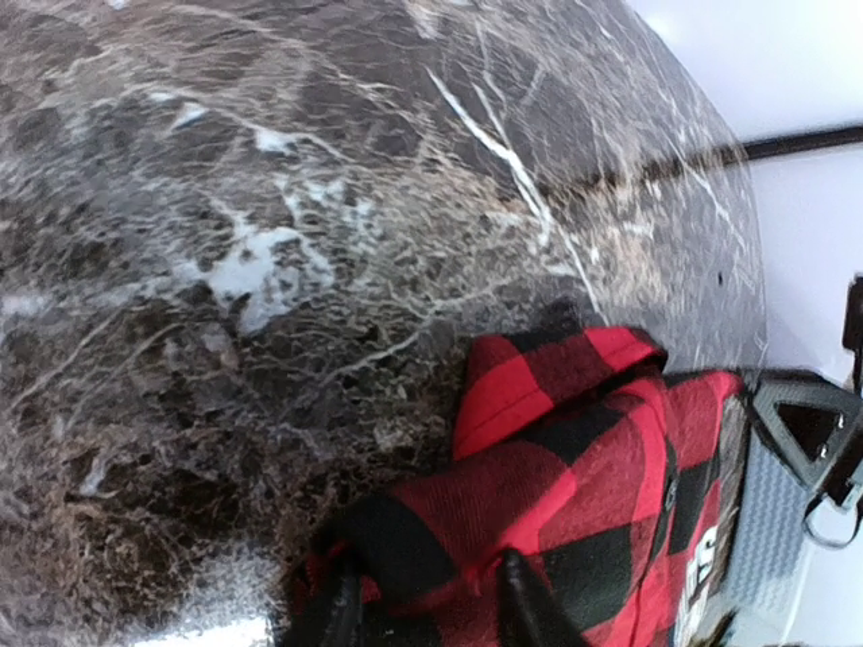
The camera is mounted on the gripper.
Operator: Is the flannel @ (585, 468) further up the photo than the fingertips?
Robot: Yes.
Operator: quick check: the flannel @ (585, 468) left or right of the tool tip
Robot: Confirmed: right.
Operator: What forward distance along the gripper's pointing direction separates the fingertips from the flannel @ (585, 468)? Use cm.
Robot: 2.9cm in the pointing direction.
